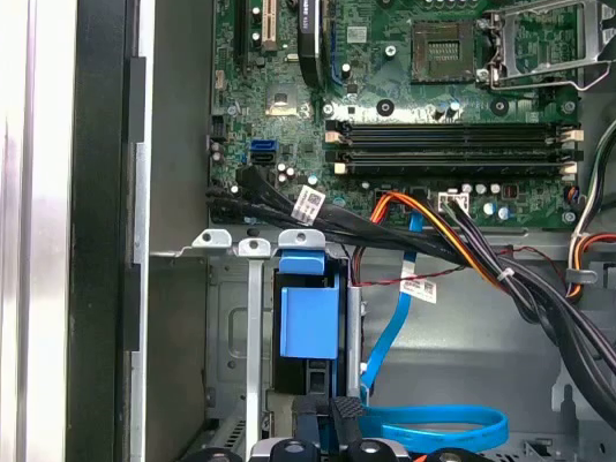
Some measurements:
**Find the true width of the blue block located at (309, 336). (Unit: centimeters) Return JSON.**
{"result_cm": 2.1}

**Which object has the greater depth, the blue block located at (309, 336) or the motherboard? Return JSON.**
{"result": "motherboard"}

